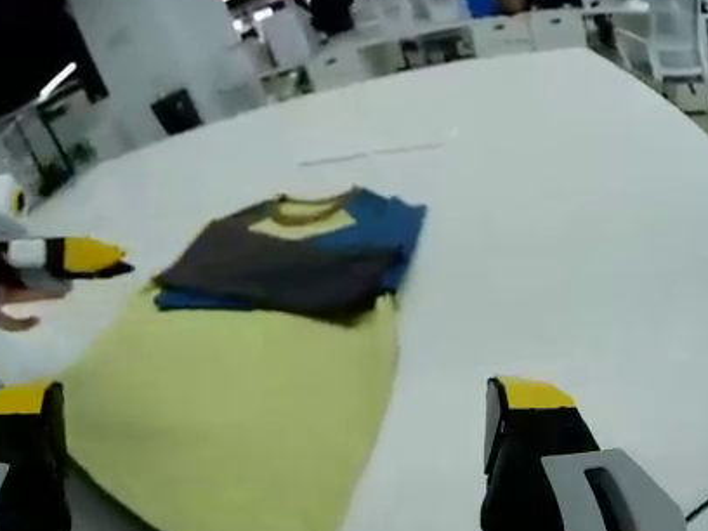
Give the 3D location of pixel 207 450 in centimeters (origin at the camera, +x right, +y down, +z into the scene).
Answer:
(-10.2, 14.4, 24.0)

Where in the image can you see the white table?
[592,207]

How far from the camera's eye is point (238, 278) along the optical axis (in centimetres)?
40.3

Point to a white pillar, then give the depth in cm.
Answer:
(158, 25), 221.4 cm

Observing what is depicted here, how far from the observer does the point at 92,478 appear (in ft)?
0.728

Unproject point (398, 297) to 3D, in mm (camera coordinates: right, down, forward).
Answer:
(40, 29, 326)

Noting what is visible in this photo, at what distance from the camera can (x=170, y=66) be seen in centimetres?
244.8

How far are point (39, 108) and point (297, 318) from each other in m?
7.784

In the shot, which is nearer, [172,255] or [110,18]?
[172,255]

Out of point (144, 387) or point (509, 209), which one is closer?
point (144, 387)

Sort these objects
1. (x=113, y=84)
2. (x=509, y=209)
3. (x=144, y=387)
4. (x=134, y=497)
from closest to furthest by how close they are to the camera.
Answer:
1. (x=134, y=497)
2. (x=144, y=387)
3. (x=509, y=209)
4. (x=113, y=84)

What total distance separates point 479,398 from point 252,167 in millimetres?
649

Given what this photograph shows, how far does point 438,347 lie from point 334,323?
95 mm

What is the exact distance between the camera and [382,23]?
2.051m

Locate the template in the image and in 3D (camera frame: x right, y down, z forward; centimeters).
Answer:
(304, 219), at (-6.4, -5.9, 47.1)

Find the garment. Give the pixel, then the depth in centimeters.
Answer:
[288,255], 41.5 centimeters

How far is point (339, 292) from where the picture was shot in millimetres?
336

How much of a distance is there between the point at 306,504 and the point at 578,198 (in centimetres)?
38.1

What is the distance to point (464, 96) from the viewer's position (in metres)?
0.709

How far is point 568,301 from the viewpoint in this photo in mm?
263

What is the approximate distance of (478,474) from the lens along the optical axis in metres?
0.188
